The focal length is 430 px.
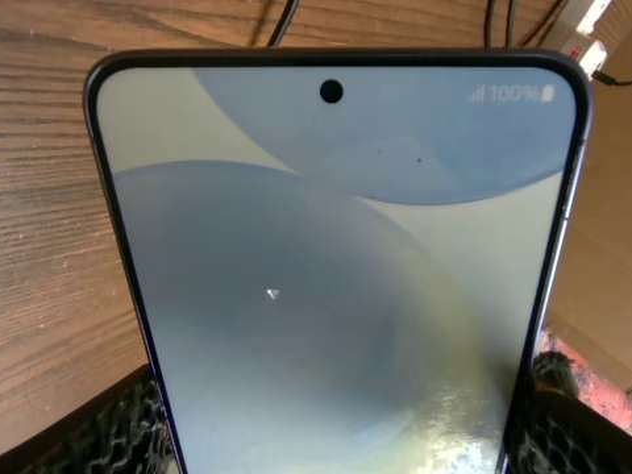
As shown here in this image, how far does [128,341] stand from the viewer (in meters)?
0.294

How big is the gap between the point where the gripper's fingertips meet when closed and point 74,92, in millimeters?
146

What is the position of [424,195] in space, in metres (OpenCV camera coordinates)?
(0.017, -0.007, 0.068)

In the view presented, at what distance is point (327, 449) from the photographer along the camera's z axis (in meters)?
0.098

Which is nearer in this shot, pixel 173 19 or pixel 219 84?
pixel 219 84

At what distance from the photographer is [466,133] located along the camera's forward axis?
0.062 meters

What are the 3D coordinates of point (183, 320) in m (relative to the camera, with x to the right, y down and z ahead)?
(-0.025, 0.016, 0.084)

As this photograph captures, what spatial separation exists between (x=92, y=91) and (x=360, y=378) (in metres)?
0.069

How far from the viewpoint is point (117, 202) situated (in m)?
0.074

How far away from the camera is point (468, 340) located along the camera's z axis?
7.8 centimetres

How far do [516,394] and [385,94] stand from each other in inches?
2.46

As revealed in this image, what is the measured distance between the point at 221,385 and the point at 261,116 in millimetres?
56

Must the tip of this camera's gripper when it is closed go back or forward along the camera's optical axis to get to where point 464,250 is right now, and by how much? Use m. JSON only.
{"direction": "back", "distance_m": 0.024}

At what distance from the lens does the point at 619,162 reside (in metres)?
0.757

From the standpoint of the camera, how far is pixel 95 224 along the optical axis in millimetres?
210

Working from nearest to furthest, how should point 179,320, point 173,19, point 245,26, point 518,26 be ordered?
point 179,320, point 173,19, point 245,26, point 518,26

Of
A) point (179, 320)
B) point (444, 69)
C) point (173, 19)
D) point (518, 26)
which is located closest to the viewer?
point (444, 69)

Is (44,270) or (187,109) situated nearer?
(187,109)

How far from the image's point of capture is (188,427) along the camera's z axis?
97mm

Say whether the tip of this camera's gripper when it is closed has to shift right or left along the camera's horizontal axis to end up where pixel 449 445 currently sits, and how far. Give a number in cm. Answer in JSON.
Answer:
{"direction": "right", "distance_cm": 2.3}

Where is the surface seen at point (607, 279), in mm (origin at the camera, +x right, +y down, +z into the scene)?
(586, 86, 814)

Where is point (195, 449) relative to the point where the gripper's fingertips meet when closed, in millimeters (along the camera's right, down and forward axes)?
(-34, 15, 5)

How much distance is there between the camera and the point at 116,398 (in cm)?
7.7

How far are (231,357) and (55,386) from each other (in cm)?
24.5

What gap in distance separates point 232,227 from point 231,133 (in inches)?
0.63

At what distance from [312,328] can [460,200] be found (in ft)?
0.120

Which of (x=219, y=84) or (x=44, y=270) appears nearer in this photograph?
(x=219, y=84)
